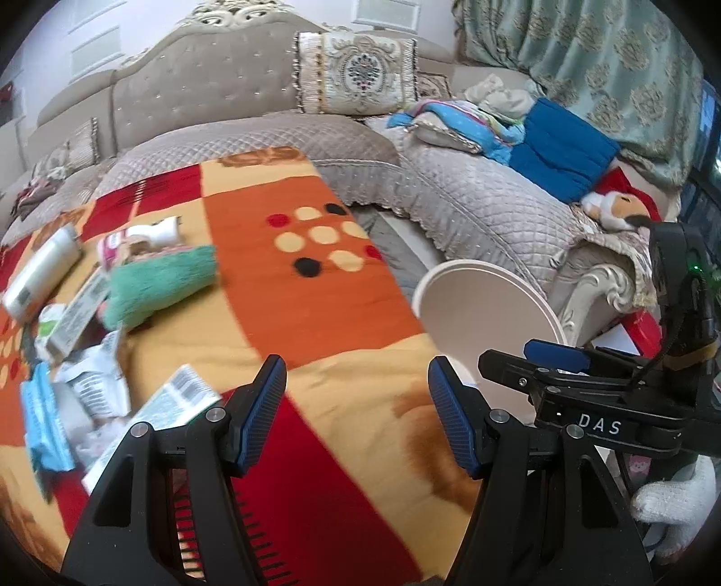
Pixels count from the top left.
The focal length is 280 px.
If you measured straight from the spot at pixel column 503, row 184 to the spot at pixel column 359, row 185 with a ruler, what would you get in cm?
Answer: approximately 61.5 cm
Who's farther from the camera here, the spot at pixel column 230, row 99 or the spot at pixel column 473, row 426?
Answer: the spot at pixel column 230, row 99
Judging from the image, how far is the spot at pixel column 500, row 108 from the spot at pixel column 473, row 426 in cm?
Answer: approximately 133.9 cm
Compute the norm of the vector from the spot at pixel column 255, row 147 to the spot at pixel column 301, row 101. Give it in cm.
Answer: approximately 55.5 cm
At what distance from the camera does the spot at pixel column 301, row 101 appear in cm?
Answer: approximately 118.6 cm
